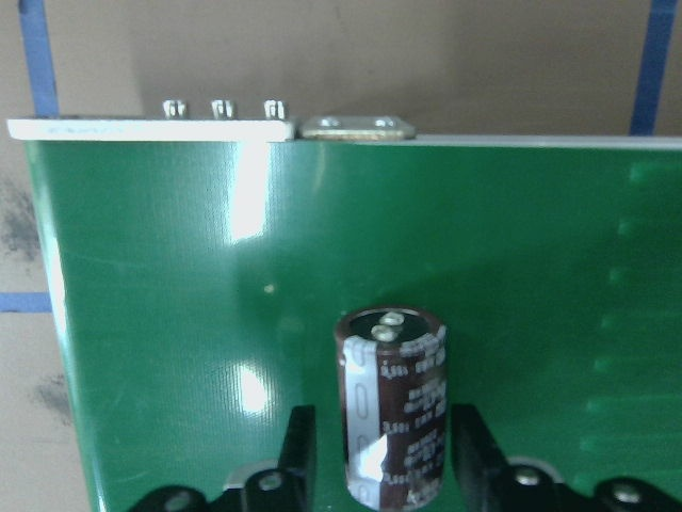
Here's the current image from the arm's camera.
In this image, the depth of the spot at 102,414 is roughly 166 mm.
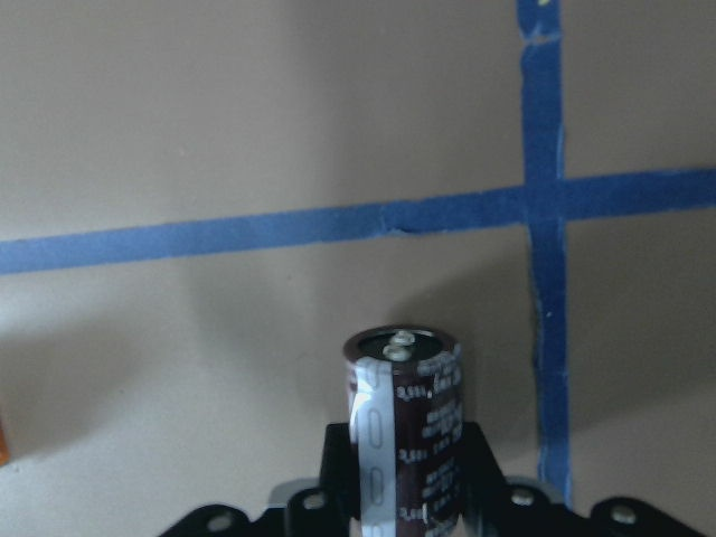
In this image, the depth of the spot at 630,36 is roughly 123 mm.
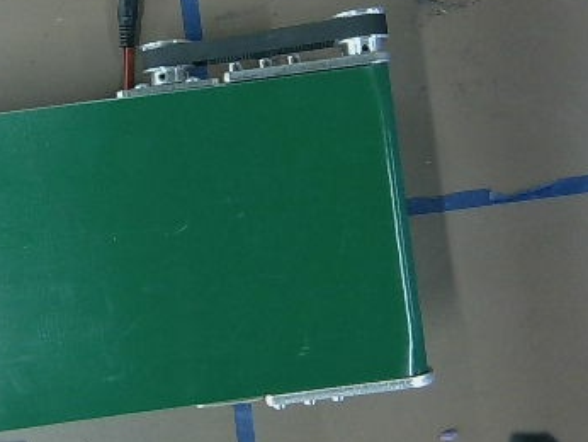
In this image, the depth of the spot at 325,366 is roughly 385 mm.
